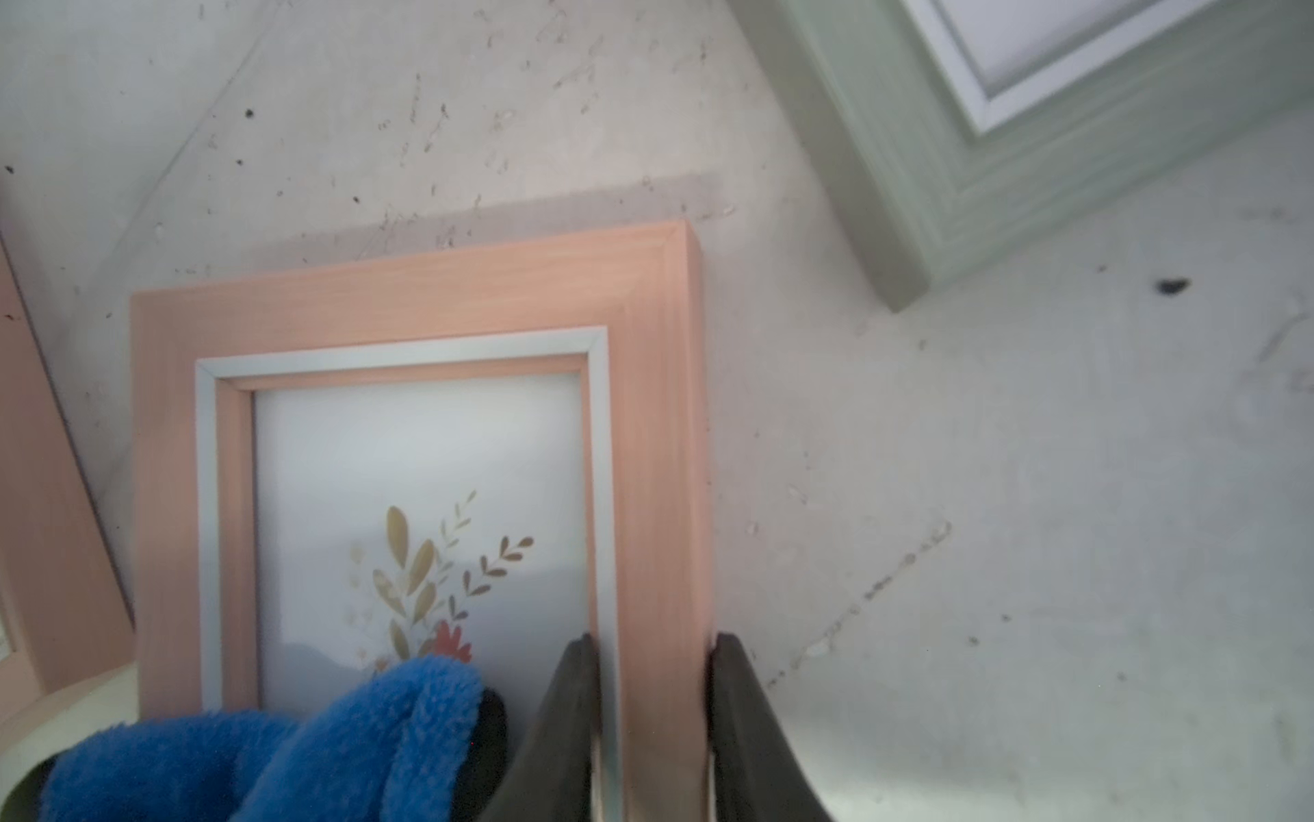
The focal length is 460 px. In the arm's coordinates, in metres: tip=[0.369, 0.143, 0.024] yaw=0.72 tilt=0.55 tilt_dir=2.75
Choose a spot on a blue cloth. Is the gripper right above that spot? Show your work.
Blue cloth: at (371, 760)
Going straight down, the gripper lands at: (658, 655)
Offset right in the image ≈ -0.058 m
Offset up in the image ≈ -0.020 m
Image right, in the arm's axes = (cos(yaw), sin(yaw)) = (cos(0.72), sin(0.72)) = (0.752, 0.659)
Image up, in the arm's axes = (-sin(yaw), cos(yaw)) = (-0.659, 0.752)
Move = offset right × image right + offset up × image up = -0.058 × (0.752, 0.659) + (-0.020) × (-0.659, 0.752) = (-0.030, -0.053) m
New position = tip + move = (0.369, 0.143) + (-0.030, -0.053) = (0.339, 0.090) m
Distance to move = √((-0.030)² + (-0.053)²) = 0.061 m
Lined up (within 0.02 m)? 0.061 ≥ 0.02, so no
